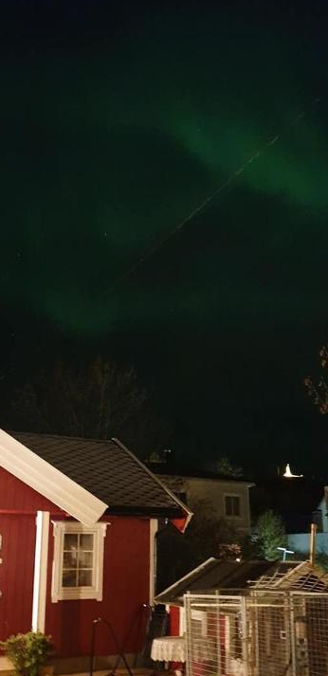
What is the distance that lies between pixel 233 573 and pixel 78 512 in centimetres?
290

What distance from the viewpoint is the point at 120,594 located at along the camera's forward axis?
11.6m

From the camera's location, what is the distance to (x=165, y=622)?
11.2 meters

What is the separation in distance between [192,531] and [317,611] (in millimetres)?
17950

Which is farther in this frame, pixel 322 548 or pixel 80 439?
pixel 322 548

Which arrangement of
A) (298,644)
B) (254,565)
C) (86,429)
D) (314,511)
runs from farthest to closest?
(314,511), (86,429), (254,565), (298,644)

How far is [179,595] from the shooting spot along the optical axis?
36.3ft

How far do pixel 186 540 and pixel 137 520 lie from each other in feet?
41.7

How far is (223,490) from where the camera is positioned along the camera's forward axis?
32.1 metres

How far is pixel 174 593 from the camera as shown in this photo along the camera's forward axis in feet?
37.0

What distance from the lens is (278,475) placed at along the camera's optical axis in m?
47.0

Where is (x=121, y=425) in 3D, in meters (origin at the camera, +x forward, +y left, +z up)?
(31.92, 2.07, -4.34)

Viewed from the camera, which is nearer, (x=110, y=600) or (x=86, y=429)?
(x=110, y=600)

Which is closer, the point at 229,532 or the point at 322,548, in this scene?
the point at 229,532

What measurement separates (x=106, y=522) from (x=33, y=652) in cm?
307

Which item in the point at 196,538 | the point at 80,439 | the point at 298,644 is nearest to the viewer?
the point at 298,644

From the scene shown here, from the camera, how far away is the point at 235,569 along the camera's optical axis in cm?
1121

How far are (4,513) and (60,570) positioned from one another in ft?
4.54

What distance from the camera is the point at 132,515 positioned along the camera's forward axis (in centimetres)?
1201

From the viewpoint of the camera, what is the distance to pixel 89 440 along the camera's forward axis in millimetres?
15665

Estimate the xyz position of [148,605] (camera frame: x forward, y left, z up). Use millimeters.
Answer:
(11819, 288, -4943)

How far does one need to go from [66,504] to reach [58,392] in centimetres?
2123

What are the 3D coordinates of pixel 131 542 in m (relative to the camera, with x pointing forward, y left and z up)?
(12.02, 0.61, -3.84)
